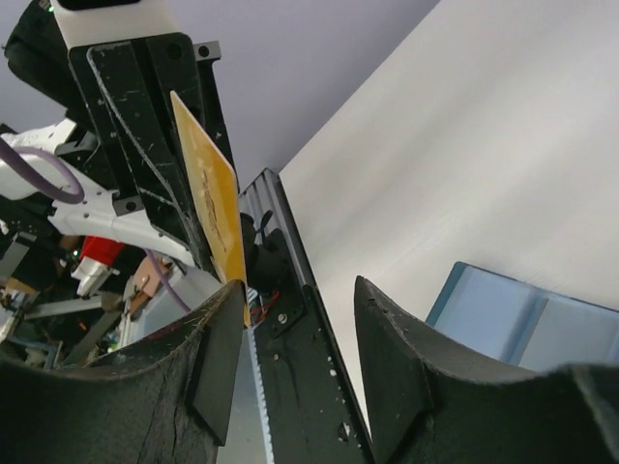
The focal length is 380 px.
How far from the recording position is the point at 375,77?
678mm

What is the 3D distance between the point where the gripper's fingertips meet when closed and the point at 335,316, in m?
0.34

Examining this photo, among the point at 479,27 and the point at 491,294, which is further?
the point at 479,27

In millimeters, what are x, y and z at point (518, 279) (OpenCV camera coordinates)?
(188, 40, 337)

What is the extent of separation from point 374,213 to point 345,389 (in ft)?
0.74

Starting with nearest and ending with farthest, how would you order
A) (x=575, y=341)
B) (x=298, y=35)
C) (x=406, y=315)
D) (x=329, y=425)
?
(x=406, y=315), (x=575, y=341), (x=329, y=425), (x=298, y=35)

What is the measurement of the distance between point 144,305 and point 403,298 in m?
0.75

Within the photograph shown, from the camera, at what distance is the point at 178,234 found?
8.30 inches

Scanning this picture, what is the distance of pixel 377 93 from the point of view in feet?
2.13

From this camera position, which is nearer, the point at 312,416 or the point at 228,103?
the point at 312,416

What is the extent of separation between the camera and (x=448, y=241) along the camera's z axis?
1.341 feet

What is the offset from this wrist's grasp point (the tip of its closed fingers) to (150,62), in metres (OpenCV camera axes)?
(-0.078, -0.109, 0.044)

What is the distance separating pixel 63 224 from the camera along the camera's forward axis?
0.48 meters

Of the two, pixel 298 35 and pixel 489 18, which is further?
pixel 298 35

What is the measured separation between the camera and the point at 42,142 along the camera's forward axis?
369mm

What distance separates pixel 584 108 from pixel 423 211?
18.6cm

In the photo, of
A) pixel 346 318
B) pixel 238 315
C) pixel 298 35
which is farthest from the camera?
pixel 298 35

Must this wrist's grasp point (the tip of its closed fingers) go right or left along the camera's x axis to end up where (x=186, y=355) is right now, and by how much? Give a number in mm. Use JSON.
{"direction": "left", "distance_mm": 22}

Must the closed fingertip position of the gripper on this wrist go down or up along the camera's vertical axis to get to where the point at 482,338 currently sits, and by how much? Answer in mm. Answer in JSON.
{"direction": "down", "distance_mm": 69}

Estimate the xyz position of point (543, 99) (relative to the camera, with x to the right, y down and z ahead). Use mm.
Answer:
(253, -148, 406)

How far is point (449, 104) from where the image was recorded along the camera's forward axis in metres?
0.51

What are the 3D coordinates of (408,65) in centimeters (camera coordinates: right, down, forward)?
(16.4, -28.1, 62.2)

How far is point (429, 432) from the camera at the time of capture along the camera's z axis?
63mm

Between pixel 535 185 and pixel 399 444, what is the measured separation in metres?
0.36

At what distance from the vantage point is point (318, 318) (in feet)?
1.62

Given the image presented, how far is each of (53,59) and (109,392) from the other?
0.896 ft

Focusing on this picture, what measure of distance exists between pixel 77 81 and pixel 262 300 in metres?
0.43
